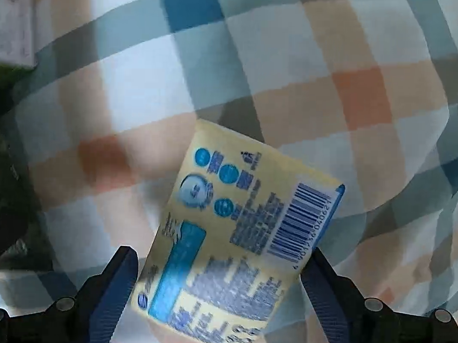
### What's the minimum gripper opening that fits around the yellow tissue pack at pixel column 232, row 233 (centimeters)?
5.9

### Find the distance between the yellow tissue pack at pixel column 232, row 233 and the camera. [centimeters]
9.9

